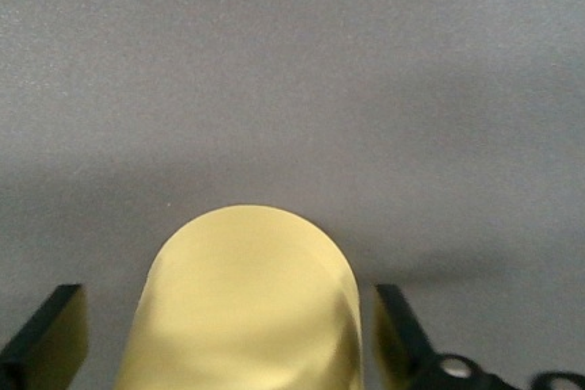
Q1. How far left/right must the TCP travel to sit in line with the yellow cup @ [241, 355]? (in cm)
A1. 0.8 cm right

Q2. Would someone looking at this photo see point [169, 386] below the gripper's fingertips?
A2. yes

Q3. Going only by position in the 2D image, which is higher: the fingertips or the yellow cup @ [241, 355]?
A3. the fingertips

